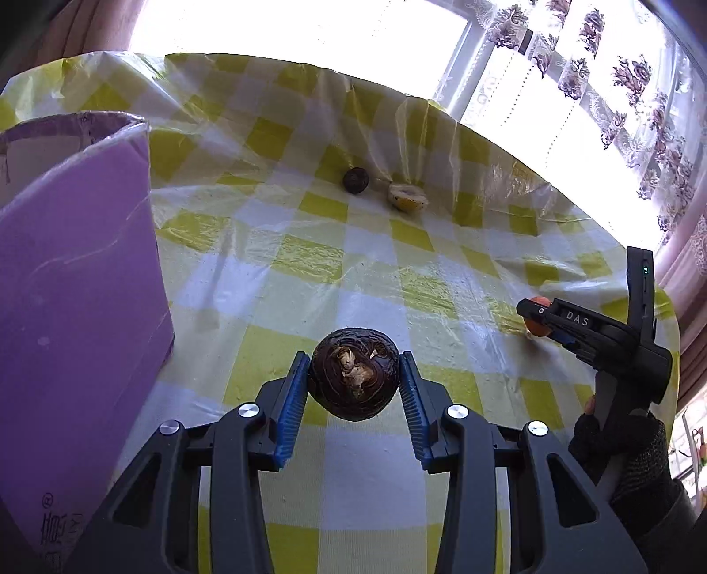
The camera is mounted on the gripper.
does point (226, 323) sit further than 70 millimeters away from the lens Yes.
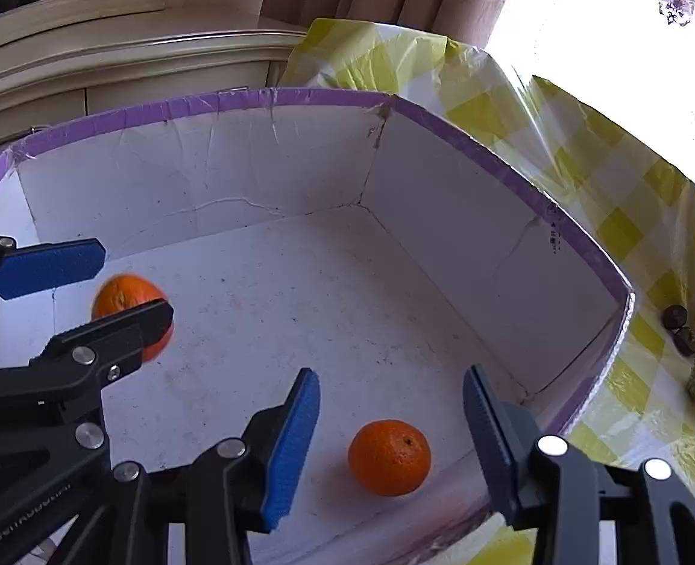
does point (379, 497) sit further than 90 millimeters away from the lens Yes.
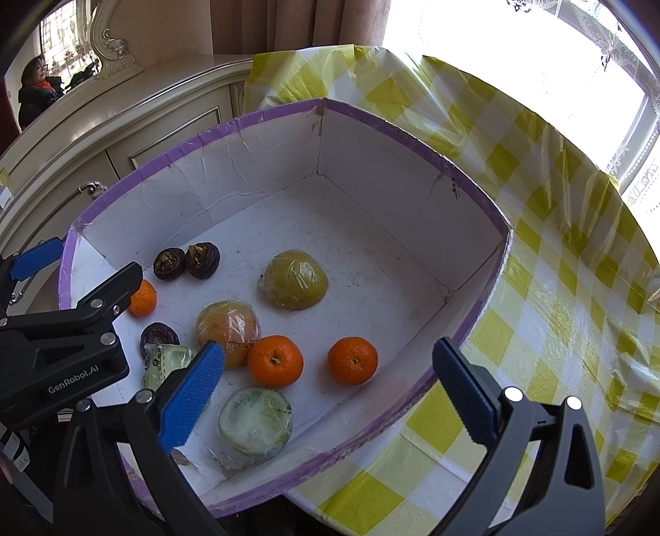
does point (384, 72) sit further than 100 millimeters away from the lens Yes.
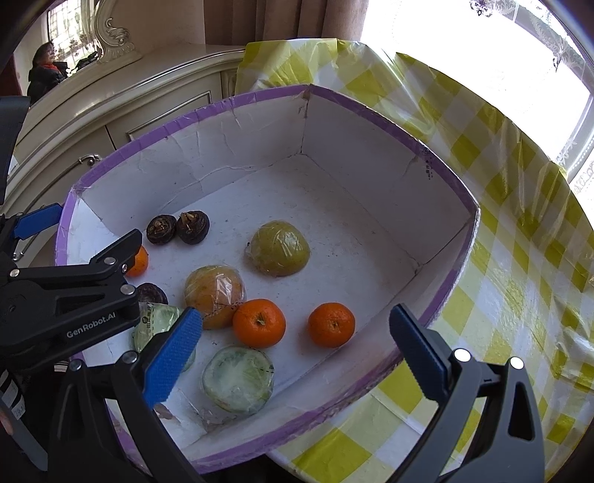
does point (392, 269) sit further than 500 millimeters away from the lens No.
